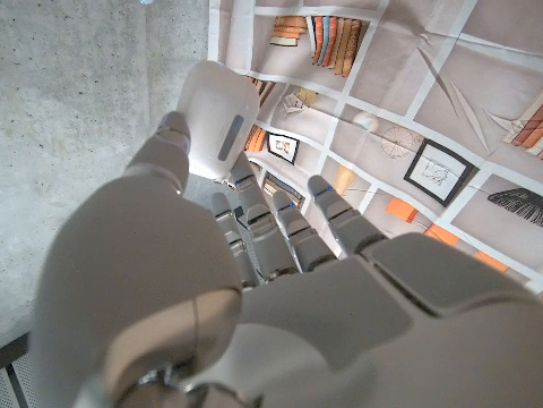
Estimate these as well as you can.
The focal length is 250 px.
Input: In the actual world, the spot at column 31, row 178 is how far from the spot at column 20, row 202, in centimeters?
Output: Roughly 7.9cm
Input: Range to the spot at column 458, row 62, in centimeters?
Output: Roughly 51.8cm
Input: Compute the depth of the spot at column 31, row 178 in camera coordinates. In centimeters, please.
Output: Roughly 68.8cm
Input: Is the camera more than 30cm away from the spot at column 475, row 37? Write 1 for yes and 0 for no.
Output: 1
